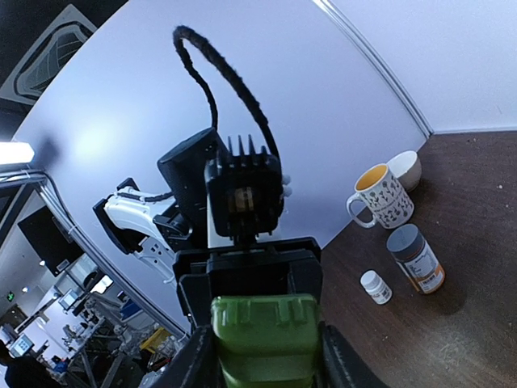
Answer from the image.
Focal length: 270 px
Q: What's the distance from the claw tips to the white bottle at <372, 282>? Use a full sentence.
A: The white bottle at <372, 282> sits 359 mm from the gripper's fingertips.
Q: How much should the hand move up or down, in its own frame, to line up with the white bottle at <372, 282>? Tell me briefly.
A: You'd move 202 mm down.
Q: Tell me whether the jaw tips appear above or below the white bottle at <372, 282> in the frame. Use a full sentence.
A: In the frame, the jaw tips are below the white bottle at <372, 282>.
